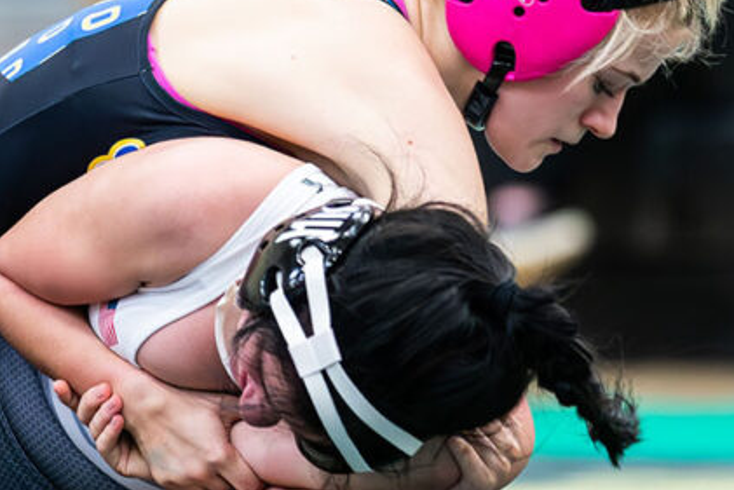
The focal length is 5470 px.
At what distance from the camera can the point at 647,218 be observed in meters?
12.5

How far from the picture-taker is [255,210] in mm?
4863

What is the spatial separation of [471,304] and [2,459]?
99cm

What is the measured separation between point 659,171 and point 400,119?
758 centimetres

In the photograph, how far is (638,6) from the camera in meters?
5.21

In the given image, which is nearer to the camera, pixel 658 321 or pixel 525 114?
pixel 525 114

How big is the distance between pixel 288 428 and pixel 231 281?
0.66 feet

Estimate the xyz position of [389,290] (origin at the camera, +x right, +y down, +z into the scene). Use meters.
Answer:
(0.02, 0.04, 4.39)

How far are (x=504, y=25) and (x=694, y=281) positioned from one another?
7.29 m

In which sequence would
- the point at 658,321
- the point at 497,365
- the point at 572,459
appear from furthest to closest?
the point at 658,321, the point at 572,459, the point at 497,365

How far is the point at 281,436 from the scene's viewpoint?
15.7 feet

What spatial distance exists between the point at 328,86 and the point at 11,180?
1.45 feet

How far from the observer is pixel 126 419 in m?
5.00

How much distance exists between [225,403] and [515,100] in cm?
56

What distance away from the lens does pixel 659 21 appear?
207 inches

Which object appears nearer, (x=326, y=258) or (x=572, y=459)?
(x=326, y=258)

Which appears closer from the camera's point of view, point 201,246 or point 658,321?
point 201,246

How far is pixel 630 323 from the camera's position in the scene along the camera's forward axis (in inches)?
492

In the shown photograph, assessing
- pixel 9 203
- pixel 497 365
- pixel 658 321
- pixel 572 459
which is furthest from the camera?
pixel 658 321

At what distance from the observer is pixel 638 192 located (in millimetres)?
12508

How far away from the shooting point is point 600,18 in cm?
519

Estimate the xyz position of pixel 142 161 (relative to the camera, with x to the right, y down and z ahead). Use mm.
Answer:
(-204, -76, 4953)

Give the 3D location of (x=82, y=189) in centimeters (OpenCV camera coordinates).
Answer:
(-26, -5, 500)
